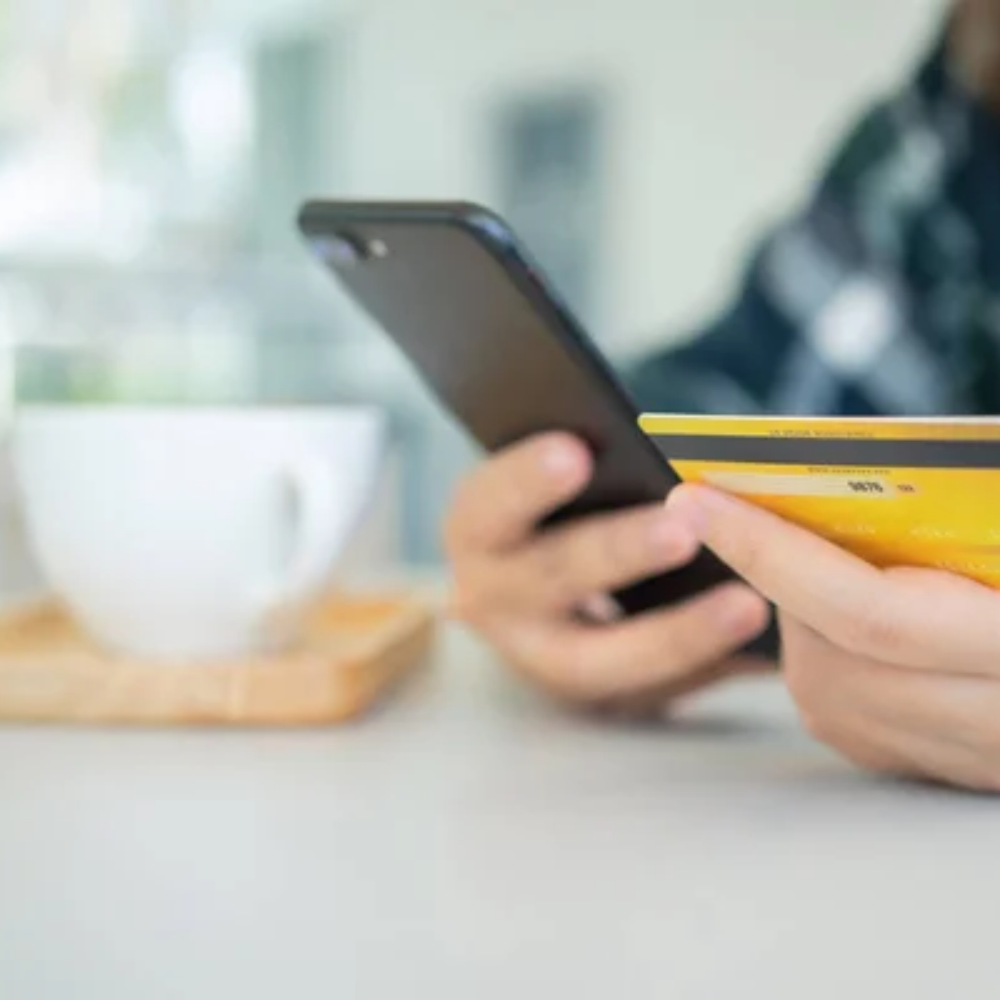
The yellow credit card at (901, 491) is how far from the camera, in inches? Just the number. 18.5
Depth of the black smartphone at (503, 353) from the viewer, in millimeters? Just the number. 583
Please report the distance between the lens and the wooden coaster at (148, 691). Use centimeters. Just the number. 61.1
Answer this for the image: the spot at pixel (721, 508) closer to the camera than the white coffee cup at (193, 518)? Yes.
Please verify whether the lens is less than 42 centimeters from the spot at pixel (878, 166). No.
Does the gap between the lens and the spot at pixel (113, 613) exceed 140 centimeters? No.
